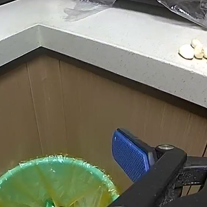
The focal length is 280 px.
Checking point <185, 93> against the bin at <48, 181>, the one with less depth is point <185, 93>.
Measured from the camera, the corner cabinet at <18, 105> is 62 cm away.
Between point <111, 69> and point <25, 134>, the one that lies farther from the camera is point <25, 134>.
Point <187, 82> appears at a camera distance of 42 cm.
Of the two, point <92, 74> and point <128, 72>, the farther is point <92, 74>.
The depth of point <6, 140> is 64 cm.
The segment joining the bin at <48, 181> and the corner cabinet at <18, 105> has a length of 24 cm.
